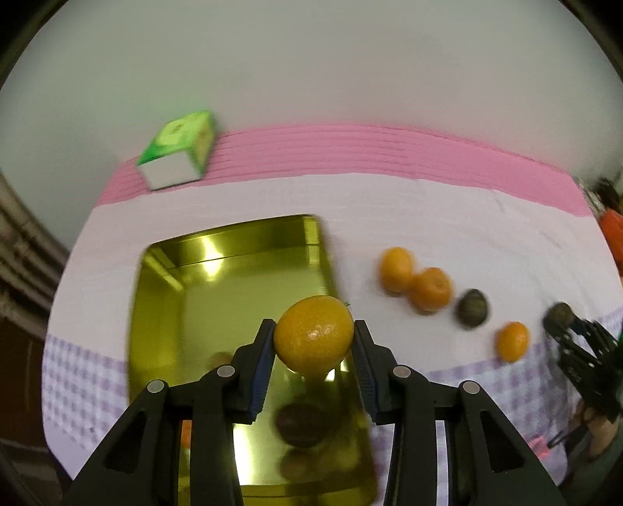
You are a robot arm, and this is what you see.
If a zoomed-in crop is centered on the orange at column 312, row 339 and I want it on the dark brown fruit at column 472, row 308 instead, which way do I slide the crop, left or right? -> right
If a ripple spread out evenly in all directions from the camera, which object would it pass first, the orange at column 312, row 339 or the dark brown fruit at column 472, row 308? -> the orange
A robot computes the horizontal offset from the orange at column 312, row 339 to the dark brown fruit at column 472, row 308 in image pixels, with x increasing rightward. Is that offset positive or negative? -> positive
